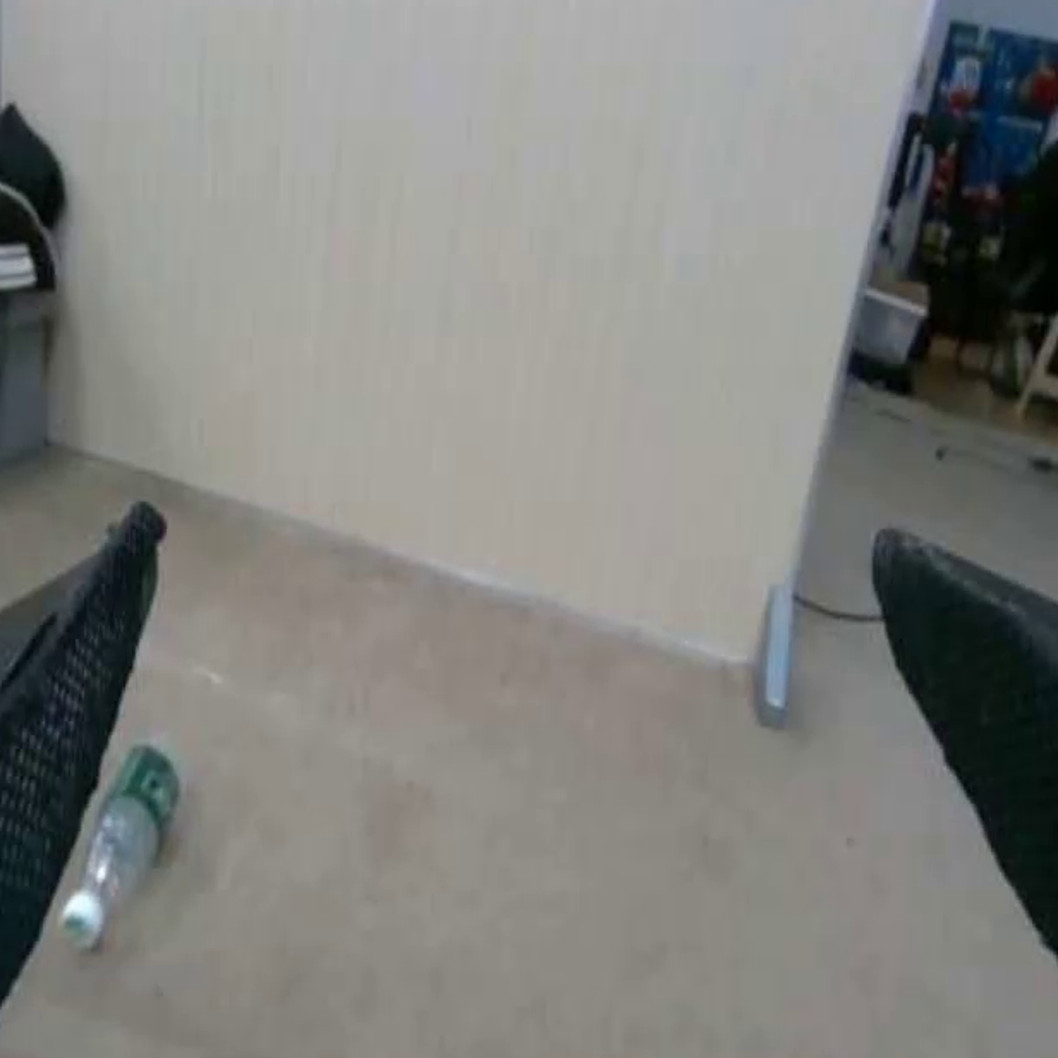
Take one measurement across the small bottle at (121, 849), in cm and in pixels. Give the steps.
Real span ~ 5.0 cm
Edge pixels: (93, 837), (151, 862)
Span in pixels = sqrt((151 - 93)**2 + (862 - 837)**2) = 63 px
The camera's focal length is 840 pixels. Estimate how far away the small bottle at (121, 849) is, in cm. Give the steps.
Distance from the camera = focal length * real span / span in pixels = 840 * 5.0 / 63 = 66.7 cm
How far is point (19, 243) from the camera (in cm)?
120.8
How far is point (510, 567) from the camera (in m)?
1.306
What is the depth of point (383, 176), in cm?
120.4
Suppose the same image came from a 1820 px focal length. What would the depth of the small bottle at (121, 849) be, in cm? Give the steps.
Distance from the camera = focal length * real span / span in pixels = 1820 * 5.0 / 63 = 144.4 cm
